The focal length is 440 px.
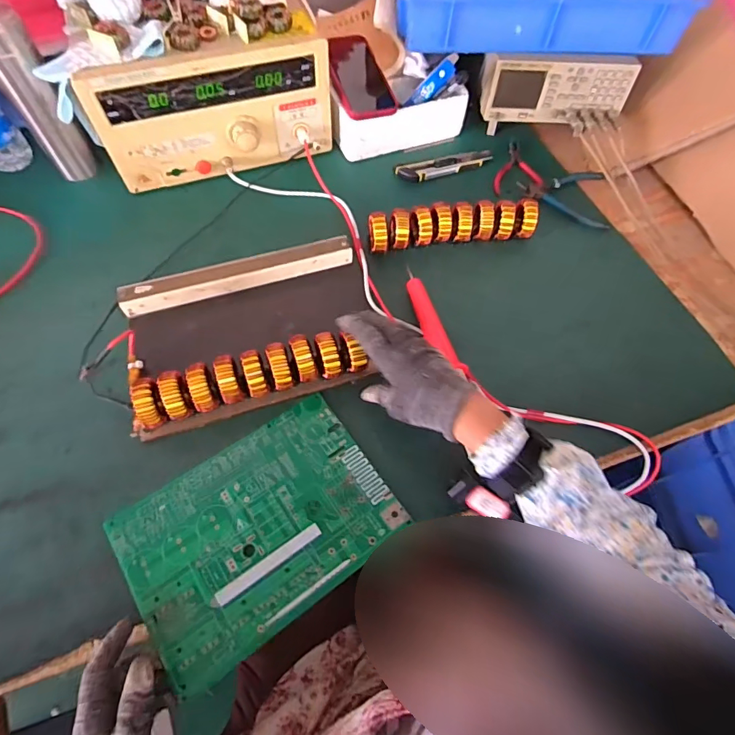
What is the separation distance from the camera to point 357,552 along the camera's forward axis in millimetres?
438

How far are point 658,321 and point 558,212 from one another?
0.749ft

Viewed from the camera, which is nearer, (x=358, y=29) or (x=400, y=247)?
(x=400, y=247)

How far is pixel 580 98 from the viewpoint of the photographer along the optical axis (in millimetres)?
669

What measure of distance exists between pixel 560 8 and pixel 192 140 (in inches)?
21.06

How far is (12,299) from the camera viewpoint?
1.853 ft

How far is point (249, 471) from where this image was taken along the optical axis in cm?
47.1

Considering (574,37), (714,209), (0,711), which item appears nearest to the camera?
(0,711)

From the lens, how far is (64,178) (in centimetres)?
66.9

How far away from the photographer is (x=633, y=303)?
57.7 centimetres

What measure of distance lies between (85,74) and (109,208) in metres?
0.182

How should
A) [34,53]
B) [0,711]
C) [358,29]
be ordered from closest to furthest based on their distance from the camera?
[0,711]
[34,53]
[358,29]

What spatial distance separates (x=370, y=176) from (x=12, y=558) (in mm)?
651

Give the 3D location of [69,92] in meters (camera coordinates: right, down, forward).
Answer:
(-0.362, -0.334, 0.534)

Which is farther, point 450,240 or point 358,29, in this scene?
point 358,29

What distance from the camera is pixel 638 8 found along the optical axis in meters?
0.603

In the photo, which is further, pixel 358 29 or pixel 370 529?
pixel 358 29

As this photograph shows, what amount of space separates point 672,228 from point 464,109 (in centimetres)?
37.2

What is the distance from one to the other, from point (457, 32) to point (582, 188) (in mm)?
296

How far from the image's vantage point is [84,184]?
26.18 inches

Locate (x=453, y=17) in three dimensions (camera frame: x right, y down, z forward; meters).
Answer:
(0.117, -0.475, 0.596)

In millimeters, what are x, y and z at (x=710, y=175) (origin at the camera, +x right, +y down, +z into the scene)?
(940, -528, 1206)

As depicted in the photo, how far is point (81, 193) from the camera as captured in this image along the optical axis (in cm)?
65.8
